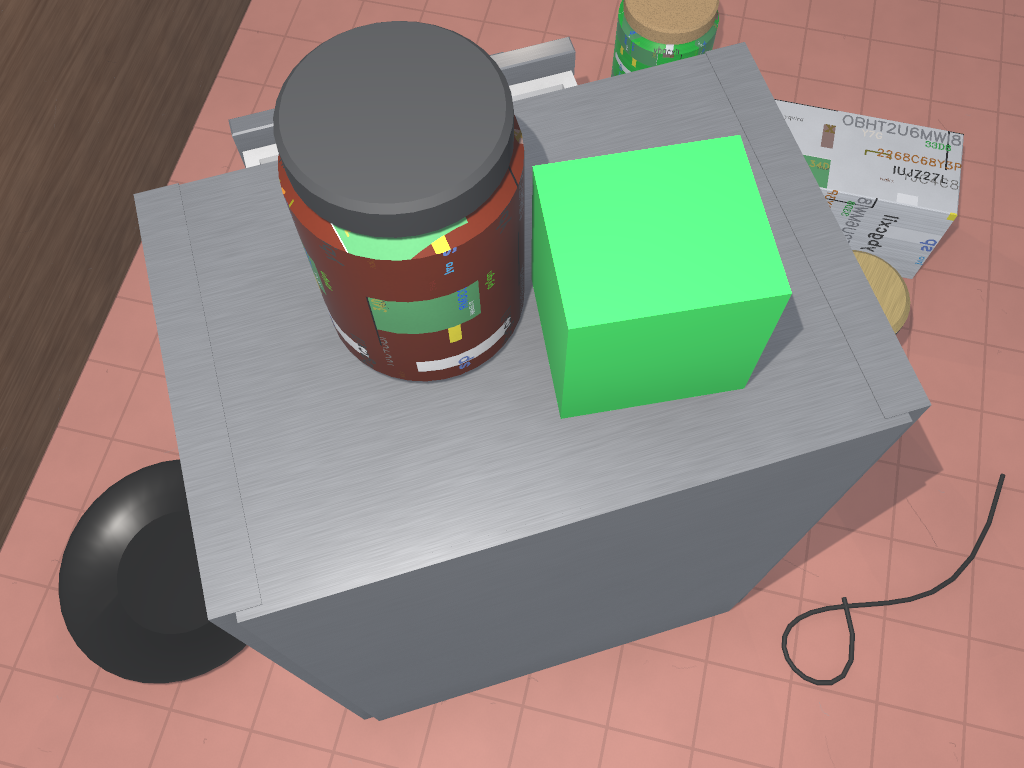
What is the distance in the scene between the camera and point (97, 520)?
66.5 cm

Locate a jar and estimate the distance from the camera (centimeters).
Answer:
[407, 194], 25.5 centimeters

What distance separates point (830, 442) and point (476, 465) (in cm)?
12.1

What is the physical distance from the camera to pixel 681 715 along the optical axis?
0.625m

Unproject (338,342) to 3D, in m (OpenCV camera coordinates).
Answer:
(-0.063, -0.015, 0.357)

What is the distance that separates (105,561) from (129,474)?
5.9cm

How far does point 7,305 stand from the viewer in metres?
0.893

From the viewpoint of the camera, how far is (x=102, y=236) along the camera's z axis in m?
1.023

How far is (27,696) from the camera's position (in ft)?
2.081

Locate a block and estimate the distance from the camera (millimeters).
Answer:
[653, 274], 288 millimeters

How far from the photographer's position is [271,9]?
2.840 feet

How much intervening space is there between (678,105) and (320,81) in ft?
0.583

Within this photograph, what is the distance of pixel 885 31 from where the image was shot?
84.7cm

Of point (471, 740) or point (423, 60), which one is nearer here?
point (423, 60)

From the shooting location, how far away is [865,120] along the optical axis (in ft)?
2.302

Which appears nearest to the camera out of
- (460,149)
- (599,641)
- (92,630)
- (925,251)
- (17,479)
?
(460,149)

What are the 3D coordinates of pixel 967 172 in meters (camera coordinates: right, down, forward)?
(0.362, -0.168, 0.788)

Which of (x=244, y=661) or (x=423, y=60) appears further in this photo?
(x=244, y=661)

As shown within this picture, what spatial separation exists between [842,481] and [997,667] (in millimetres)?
330
